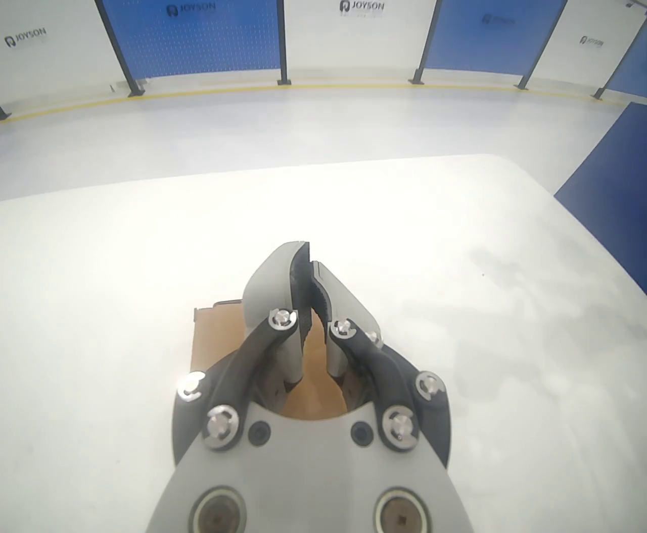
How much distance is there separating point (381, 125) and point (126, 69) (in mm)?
2496

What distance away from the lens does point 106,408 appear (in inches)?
7.64

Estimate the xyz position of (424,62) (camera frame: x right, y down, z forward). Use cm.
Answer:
(117.8, -218.1, 244.7)

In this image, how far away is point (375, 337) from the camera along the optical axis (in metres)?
0.089

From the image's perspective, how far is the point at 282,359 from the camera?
0.274 ft

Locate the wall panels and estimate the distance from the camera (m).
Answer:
(361, 29), 2.188 m

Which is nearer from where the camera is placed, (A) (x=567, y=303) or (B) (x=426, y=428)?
(B) (x=426, y=428)

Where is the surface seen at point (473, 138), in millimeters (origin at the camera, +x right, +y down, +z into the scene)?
(1311, -1059, 1918)

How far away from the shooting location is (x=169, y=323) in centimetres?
24.1

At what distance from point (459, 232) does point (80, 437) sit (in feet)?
1.513

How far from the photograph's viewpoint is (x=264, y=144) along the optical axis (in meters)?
1.777

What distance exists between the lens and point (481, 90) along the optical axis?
101.63 inches

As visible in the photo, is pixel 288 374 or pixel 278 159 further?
pixel 278 159

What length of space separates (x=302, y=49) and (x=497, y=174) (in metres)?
2.748

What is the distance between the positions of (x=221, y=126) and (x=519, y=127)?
265.3cm

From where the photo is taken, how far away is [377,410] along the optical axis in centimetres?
6.4

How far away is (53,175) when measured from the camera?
1.512 meters

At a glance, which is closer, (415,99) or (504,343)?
(504,343)
